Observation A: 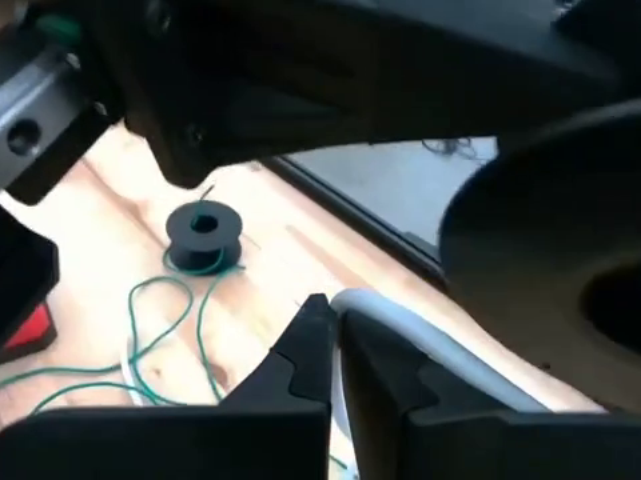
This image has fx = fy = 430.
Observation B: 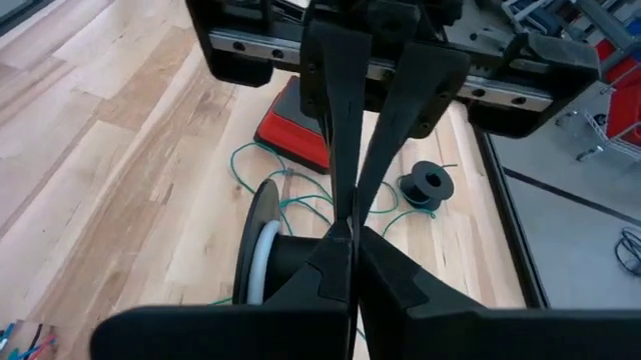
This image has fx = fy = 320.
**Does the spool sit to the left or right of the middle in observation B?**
right

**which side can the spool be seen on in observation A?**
left

